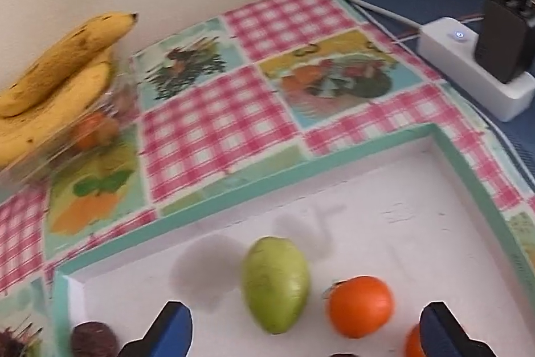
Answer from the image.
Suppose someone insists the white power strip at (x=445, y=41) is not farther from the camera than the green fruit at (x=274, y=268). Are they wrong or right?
wrong
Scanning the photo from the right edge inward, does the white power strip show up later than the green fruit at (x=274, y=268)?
no
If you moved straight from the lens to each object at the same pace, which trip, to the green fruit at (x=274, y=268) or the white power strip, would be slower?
the white power strip
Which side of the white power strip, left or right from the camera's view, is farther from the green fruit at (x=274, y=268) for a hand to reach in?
right
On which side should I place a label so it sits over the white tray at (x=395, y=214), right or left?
right
